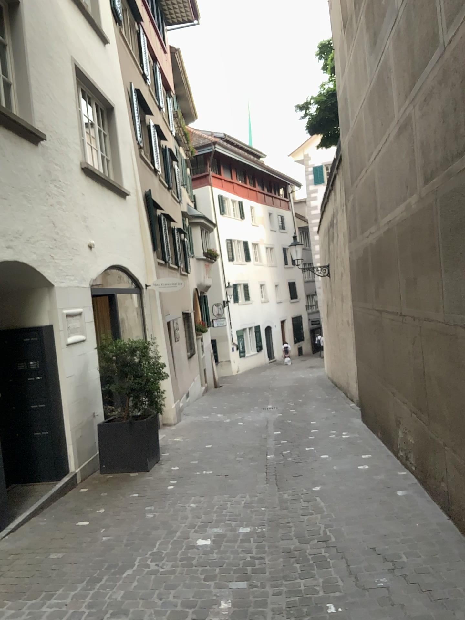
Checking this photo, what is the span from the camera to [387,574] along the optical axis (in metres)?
3.11

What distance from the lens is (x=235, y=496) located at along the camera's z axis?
4.87 metres

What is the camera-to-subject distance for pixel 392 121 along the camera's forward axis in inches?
174

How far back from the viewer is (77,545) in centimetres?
399

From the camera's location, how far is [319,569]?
3.28 meters

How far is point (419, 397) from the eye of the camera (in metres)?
4.30

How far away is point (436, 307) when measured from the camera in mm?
3602

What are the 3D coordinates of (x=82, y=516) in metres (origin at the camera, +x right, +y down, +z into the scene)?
(-1.36, 1.87, 4.68)

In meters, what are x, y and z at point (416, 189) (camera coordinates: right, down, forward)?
(1.33, -0.87, 3.79)

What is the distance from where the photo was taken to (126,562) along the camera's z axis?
3.62 meters

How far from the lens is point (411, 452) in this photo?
4668 mm

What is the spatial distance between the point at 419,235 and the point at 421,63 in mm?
1181

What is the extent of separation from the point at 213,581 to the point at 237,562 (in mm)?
293

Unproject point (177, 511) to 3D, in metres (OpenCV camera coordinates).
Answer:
(-0.50, 1.80, 4.62)
